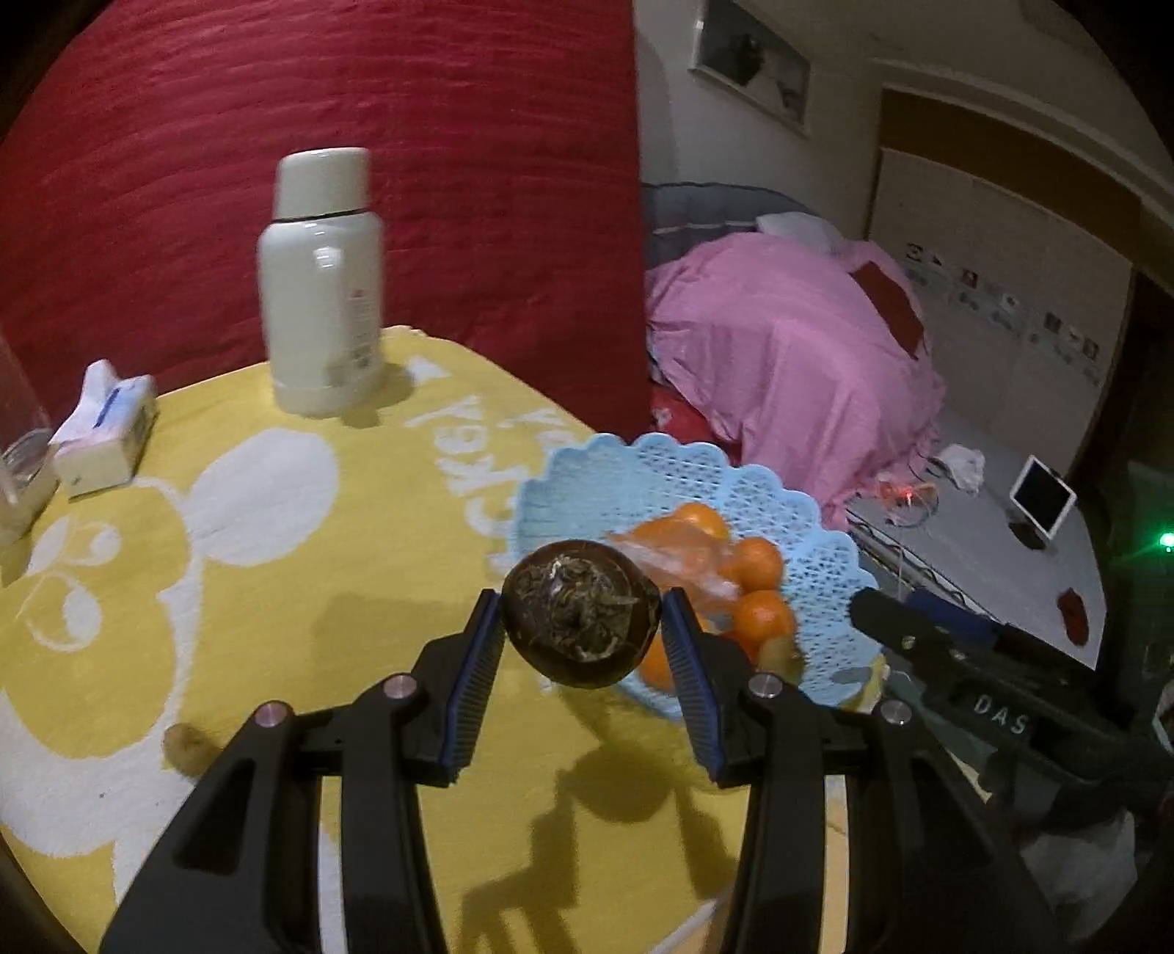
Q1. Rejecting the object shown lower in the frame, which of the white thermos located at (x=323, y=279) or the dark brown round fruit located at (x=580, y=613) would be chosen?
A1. The white thermos

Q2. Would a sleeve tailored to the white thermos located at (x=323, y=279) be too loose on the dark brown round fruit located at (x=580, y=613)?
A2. Yes

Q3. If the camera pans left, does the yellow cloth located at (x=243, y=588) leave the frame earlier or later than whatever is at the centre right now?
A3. Later

